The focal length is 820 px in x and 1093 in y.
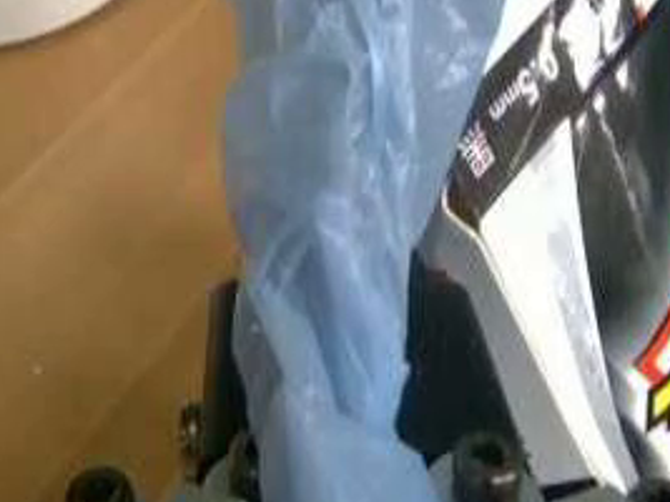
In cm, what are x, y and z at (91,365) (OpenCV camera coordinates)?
(-15.8, 5.6, 52.3)

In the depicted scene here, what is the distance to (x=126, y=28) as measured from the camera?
0.64 m

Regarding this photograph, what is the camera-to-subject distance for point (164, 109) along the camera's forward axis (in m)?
0.62

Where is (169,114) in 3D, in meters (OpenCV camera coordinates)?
(-0.126, -0.078, 0.615)

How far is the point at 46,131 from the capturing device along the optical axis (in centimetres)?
59.2

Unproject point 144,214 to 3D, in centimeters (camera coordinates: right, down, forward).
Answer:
(-13.6, -1.9, 57.6)

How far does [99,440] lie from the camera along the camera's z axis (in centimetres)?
50.2

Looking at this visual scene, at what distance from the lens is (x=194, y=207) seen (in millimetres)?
584

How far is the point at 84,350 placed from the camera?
0.53 metres

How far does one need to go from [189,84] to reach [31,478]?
0.846ft

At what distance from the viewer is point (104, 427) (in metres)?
0.51

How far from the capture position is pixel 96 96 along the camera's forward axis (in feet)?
2.01

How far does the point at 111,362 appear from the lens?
52.6 cm
